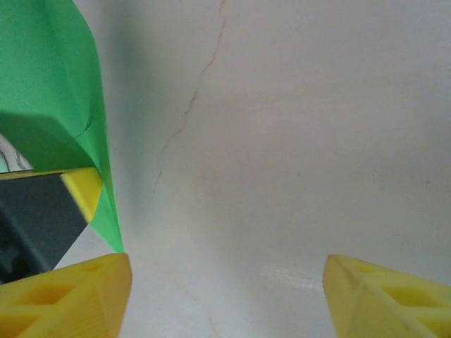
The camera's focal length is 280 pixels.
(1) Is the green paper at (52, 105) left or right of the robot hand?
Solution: The green paper at (52, 105)? left.
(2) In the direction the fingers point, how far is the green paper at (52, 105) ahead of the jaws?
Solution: About 10.9 centimetres, forward only.
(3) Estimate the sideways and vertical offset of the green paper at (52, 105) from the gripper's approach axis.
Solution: Go 11.5 centimetres to the left and 2.8 centimetres up.
